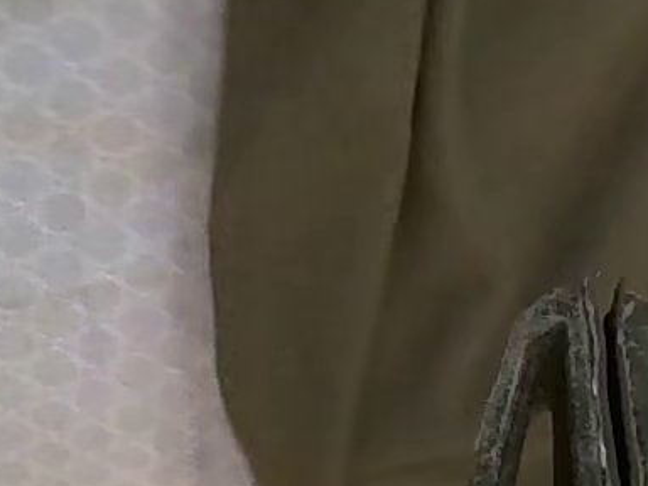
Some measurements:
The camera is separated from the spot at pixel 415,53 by 160 mm.
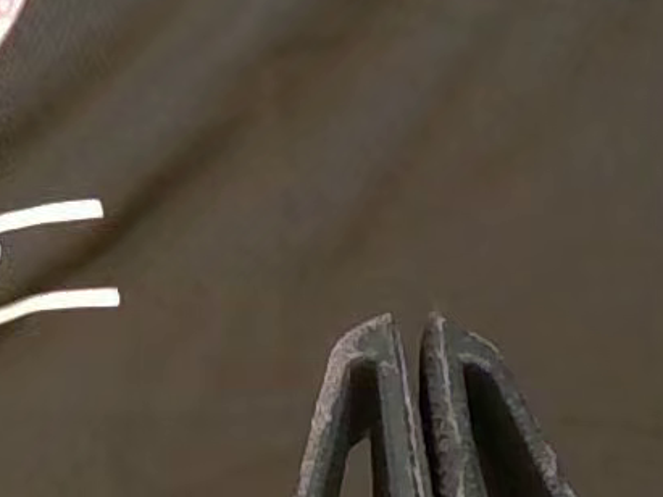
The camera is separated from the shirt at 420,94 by 224 mm.
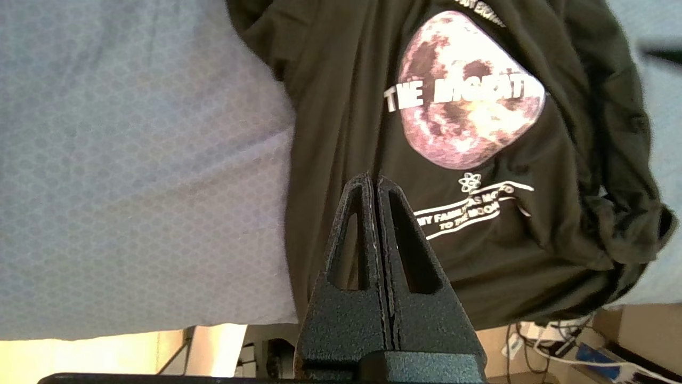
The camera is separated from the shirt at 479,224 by 316 mm.
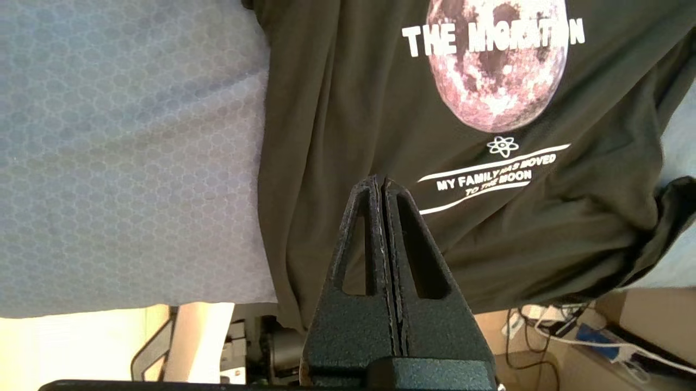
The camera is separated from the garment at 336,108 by 211 mm.
